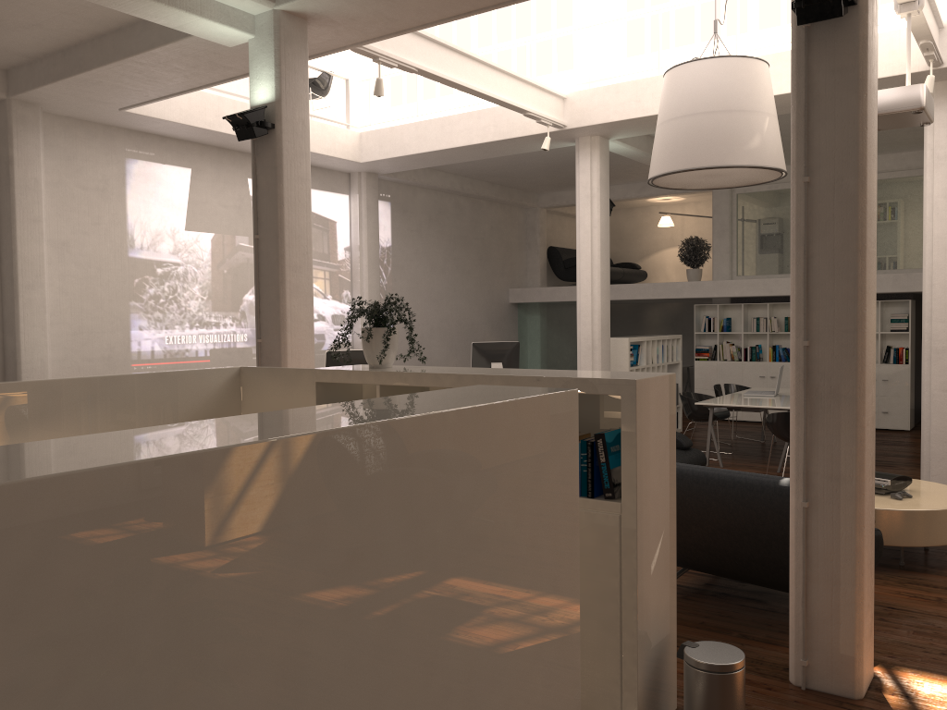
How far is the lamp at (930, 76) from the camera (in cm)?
888.6
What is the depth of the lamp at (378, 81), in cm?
870.9
